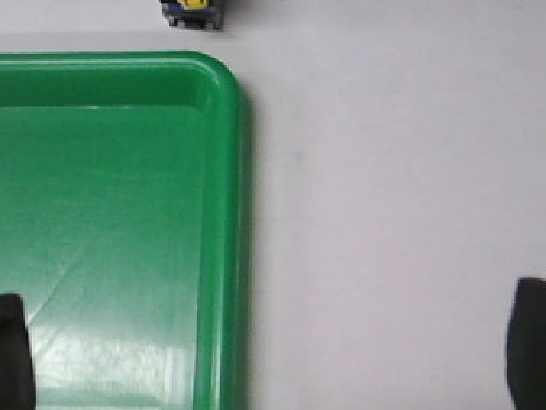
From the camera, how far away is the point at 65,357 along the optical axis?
340mm

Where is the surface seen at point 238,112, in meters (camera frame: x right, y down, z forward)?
(-0.017, -0.045, 0.345)

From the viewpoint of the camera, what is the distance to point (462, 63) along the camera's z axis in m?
0.37

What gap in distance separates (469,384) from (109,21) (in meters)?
0.26

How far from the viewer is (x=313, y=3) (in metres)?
0.38

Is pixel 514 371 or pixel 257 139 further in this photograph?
pixel 257 139

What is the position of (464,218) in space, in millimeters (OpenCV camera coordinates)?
(92, 6, 344)

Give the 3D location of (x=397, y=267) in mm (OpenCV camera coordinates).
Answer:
(59, 29, 339)

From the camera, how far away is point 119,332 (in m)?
0.34

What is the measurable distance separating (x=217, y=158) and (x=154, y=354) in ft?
0.32

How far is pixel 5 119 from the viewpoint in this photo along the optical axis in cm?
37.5

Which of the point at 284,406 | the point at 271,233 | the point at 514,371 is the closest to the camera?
the point at 514,371

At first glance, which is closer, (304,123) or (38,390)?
(38,390)

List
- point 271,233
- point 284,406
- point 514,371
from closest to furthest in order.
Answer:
point 514,371 → point 284,406 → point 271,233

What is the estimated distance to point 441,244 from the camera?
0.34 meters

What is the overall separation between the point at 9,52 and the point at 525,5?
281 mm

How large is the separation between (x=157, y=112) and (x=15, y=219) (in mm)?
89

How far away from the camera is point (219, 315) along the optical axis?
0.32 meters

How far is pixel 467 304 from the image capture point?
33.2cm

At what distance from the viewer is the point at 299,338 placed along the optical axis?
0.33 metres

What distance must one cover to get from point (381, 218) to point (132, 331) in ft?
0.43

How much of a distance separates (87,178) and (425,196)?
17.0 centimetres
